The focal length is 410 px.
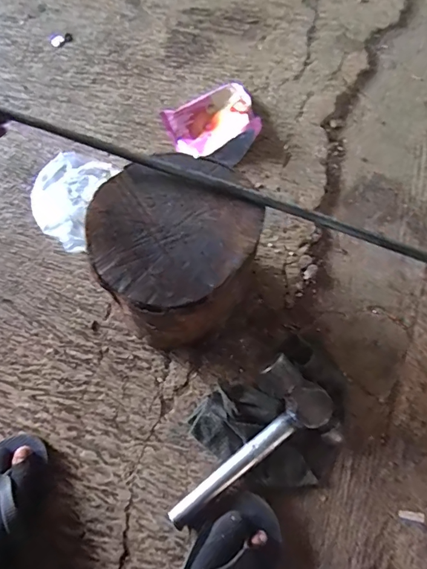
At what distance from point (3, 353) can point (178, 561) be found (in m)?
0.384

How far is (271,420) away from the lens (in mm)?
544

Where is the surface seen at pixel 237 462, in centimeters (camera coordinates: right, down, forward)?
(3.1, 22.8, 52.4)

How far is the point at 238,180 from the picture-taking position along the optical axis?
0.467 metres

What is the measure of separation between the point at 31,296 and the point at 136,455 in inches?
11.65

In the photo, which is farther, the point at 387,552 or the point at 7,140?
the point at 7,140

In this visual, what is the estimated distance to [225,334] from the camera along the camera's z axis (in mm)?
606

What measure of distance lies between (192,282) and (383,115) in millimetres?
537

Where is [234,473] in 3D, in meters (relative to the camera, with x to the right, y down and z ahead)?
(0.026, 0.240, 0.520)

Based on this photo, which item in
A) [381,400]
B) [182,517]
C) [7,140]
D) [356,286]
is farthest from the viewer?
[7,140]

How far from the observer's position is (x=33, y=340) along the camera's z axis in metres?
0.628

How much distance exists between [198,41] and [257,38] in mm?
115

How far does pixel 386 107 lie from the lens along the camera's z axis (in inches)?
28.92

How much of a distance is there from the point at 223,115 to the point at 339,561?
0.690 meters

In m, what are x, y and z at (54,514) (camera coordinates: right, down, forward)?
(-0.207, 0.300, 0.535)

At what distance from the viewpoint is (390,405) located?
572 mm

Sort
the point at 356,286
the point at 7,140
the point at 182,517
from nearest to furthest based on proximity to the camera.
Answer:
the point at 182,517, the point at 356,286, the point at 7,140

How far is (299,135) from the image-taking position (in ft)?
2.336

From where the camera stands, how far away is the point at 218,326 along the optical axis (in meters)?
0.588

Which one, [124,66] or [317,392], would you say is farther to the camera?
[124,66]

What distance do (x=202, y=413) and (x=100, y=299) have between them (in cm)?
23.5

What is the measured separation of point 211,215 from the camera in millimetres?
455
